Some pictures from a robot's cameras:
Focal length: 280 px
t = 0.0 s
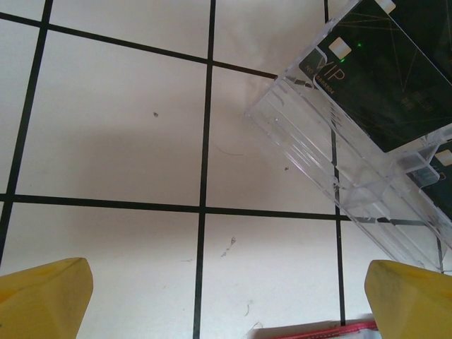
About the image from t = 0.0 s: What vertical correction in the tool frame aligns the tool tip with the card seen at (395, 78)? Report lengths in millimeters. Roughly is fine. up: 50
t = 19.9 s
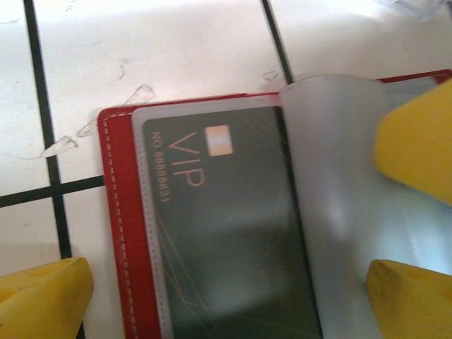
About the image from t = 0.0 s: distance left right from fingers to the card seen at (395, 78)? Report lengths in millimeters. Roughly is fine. right: 95
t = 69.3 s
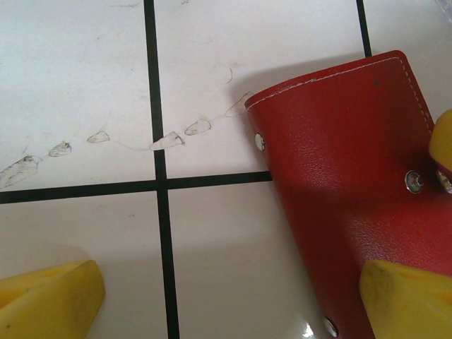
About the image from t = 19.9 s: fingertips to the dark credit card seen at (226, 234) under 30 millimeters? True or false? True.
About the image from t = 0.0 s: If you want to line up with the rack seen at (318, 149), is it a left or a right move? right
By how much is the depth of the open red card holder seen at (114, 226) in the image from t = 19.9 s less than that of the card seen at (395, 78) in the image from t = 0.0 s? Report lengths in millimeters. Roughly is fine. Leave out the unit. 63
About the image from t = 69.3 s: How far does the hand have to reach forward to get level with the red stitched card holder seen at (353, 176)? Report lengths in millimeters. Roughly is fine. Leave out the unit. 18
